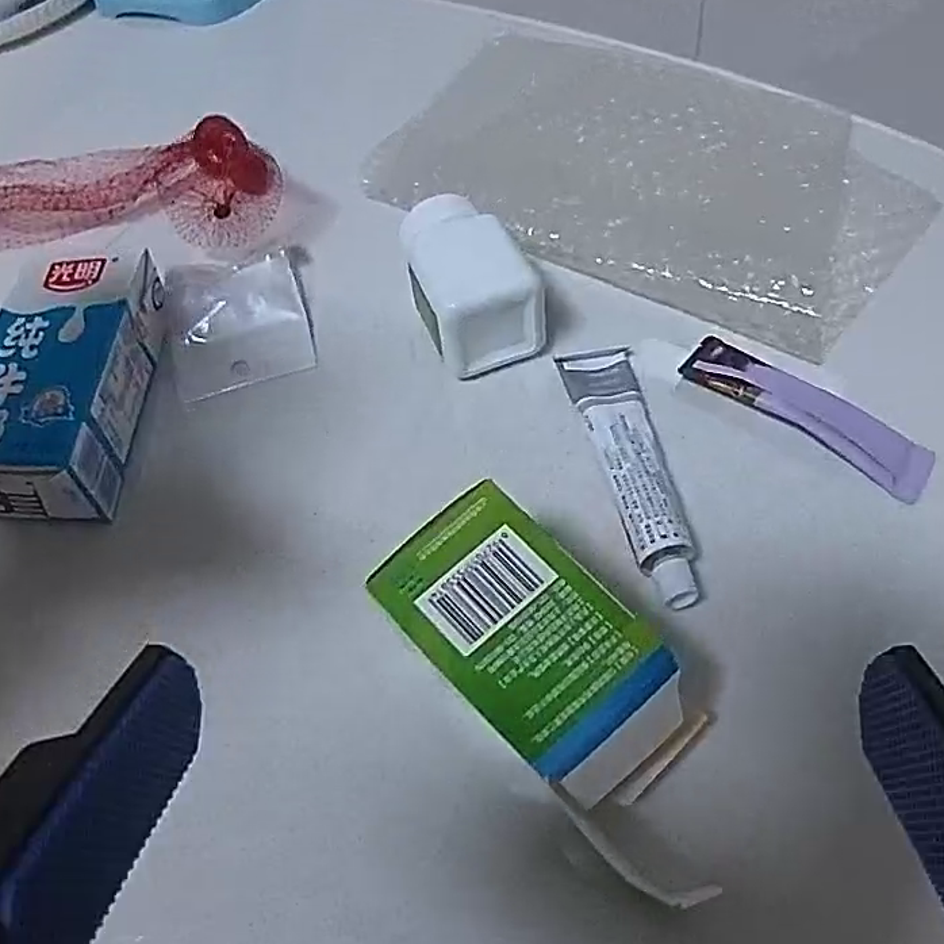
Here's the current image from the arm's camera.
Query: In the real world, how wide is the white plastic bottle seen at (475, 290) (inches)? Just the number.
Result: 1.7
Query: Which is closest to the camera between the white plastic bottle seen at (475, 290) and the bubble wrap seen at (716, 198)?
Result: white plastic bottle
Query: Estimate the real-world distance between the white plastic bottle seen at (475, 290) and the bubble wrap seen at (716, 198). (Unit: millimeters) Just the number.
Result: 150
